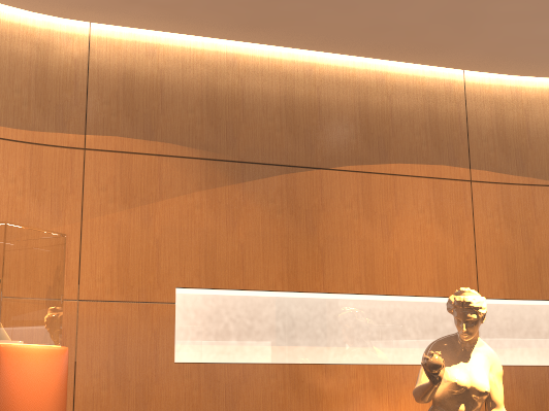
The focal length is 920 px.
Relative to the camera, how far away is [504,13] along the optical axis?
503 centimetres

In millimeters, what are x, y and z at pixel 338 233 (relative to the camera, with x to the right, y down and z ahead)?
(383, 164, 5511)

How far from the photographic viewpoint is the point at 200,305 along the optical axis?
5.12m

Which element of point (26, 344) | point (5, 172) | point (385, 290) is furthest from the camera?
point (385, 290)

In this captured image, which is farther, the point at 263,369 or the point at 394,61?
the point at 394,61

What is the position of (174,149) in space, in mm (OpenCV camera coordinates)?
(-571, -319, 5217)

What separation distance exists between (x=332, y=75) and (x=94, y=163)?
1622 millimetres

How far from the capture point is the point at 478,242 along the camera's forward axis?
5865 mm

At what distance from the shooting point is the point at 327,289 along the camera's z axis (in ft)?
17.8

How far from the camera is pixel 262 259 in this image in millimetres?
5300

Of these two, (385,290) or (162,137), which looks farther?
(385,290)

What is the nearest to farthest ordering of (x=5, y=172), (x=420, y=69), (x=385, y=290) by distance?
(x=5, y=172)
(x=385, y=290)
(x=420, y=69)

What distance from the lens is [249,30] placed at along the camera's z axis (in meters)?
5.21

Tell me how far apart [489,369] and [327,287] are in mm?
1015

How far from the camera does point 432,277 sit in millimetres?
5699

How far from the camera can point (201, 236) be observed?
5.18m

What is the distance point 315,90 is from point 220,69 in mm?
621

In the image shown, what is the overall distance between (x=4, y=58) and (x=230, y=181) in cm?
145

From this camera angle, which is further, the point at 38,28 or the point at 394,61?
the point at 394,61

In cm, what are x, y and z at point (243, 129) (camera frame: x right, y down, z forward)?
(-19, -45, 540)

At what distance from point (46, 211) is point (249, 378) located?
1.45 metres

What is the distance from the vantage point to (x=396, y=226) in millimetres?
5669

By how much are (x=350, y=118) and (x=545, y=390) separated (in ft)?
6.78
